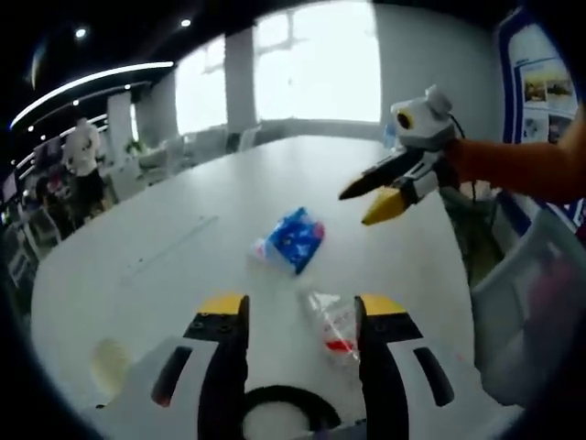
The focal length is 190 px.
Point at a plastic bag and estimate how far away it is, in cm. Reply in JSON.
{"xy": [335, 323], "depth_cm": 16.5}
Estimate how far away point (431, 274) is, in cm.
26.7
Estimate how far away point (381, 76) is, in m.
1.62
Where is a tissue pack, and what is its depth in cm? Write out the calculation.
Position in the image: (290, 241)
Edges: (273, 228), (309, 260)
Size in pixels = √((309 - 273)² + (260 - 228)²) = 48 px
Physical size ≈ 8.2 cm
Depth = focal length · physical size / size in pixels = 190 · 8.2 / 48 = 32.5 cm
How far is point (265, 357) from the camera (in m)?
0.17
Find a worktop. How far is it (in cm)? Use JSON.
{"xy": [184, 220], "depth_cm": 45.0}
